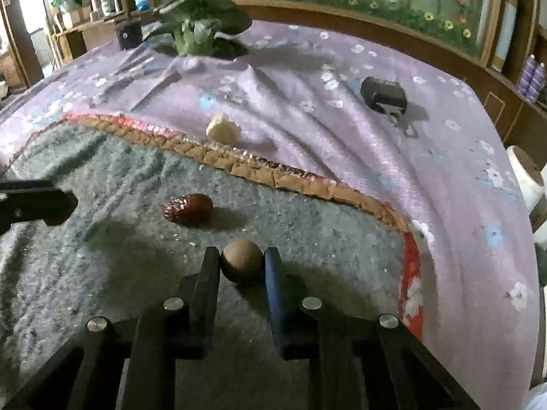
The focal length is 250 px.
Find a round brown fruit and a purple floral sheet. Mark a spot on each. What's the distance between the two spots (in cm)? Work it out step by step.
Round brown fruit: pixel (242, 260), depth: about 11.2 cm
Purple floral sheet: pixel (296, 104), depth: about 24.5 cm
Offset in the image plane: about 13.5 cm
Depth offset = 24.5 - 11.2 = 13.3 cm
Distance = sqrt(offset in the image plane^2 + depth offset^2) = sqrt(13.5^2 + 13.3^2) = 19.0 cm
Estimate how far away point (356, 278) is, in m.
0.121
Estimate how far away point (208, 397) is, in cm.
8.9
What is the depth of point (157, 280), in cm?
13.1
